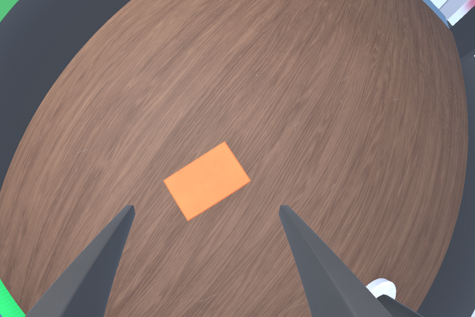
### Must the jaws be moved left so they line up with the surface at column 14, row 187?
Yes

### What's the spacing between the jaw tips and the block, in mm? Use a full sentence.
The Euclidean distance from the gripper fingertips to the block is 79mm.

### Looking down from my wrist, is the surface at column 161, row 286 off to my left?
Yes

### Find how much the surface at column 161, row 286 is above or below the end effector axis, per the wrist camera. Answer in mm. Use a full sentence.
In the end effector frame, the vertical misalignment between the approach axis and the surface at column 161, row 286 is 162mm down.

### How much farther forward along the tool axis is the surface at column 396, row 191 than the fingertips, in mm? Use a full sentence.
Moving straight along its axis, the tool tip reaches the level of the surface at column 396, row 191 after 75mm.

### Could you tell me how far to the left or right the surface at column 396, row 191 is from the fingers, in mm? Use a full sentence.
The arm's lateral step to align the jaws with the surface at column 396, row 191 is 304mm right.

